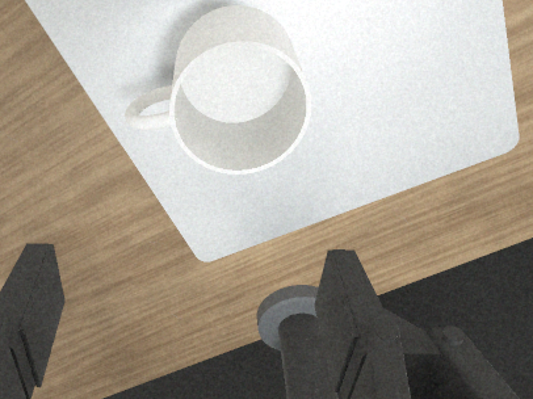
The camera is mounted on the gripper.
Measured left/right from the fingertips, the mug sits 3 centimeters right.
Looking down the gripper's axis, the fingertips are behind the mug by 28 centimeters.
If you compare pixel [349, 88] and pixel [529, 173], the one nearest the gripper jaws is pixel [349, 88].
